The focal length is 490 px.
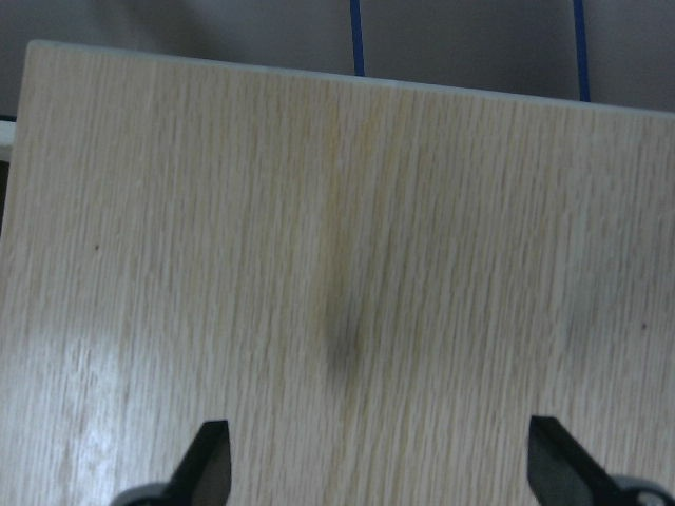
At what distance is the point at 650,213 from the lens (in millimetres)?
181

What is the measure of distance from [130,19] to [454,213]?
1.501 feet

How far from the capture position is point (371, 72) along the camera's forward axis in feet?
1.576

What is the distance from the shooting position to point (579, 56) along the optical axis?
47.9 centimetres

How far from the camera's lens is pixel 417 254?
185 mm

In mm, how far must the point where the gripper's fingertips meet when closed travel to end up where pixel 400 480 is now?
41

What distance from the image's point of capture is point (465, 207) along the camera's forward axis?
0.183 meters

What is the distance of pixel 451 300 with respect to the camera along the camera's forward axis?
0.186 m

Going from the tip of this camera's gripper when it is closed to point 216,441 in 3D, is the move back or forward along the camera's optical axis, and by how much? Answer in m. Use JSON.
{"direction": "back", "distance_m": 0.027}

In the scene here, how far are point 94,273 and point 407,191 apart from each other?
0.123 meters

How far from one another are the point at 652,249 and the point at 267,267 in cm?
14.4

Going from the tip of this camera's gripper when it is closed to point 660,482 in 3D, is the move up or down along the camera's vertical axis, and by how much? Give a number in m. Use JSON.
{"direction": "down", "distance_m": 0.035}

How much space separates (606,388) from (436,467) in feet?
0.232

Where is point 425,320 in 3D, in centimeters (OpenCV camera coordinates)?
(3.3, 2.6, 18.7)

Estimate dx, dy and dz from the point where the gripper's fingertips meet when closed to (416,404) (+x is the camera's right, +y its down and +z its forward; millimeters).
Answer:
(17, 0, 27)

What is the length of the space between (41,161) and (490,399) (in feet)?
0.629

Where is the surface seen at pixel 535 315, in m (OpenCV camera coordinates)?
(0.074, 0.024, 0.185)

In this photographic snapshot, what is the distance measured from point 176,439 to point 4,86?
48.0 cm

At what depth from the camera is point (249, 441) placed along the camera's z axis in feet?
0.616

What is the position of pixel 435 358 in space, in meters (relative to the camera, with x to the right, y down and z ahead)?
(0.036, 0.040, 0.187)

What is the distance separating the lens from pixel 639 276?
182mm

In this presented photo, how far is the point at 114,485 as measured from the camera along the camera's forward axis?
0.604 feet
